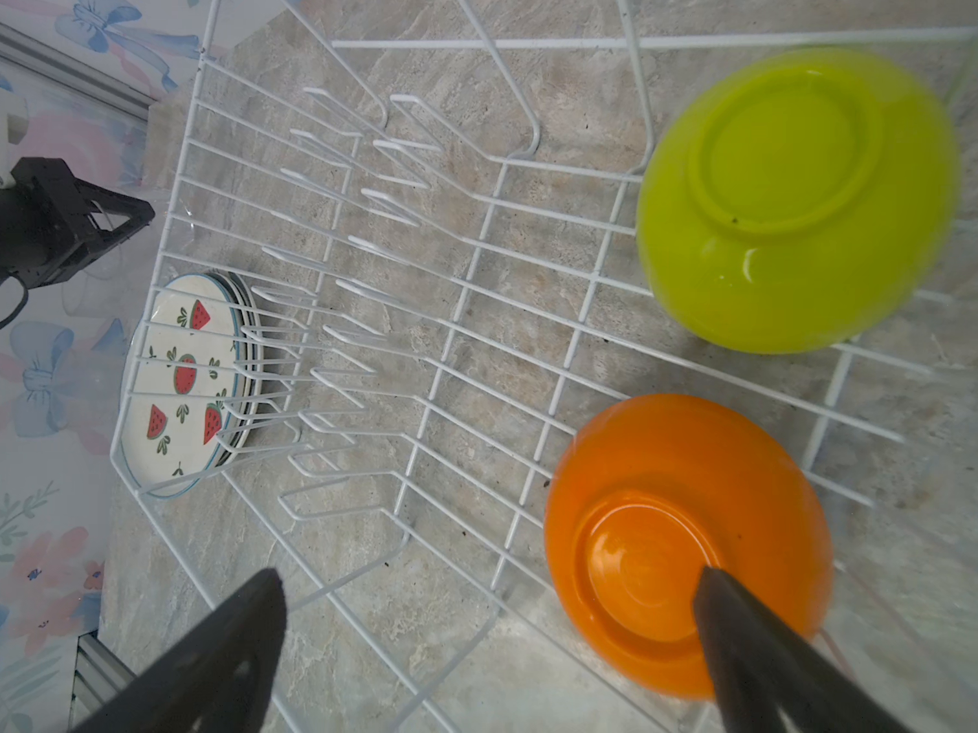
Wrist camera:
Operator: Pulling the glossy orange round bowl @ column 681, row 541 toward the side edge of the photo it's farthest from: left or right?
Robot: Left
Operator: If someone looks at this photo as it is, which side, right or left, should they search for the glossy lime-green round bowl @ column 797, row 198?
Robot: Right
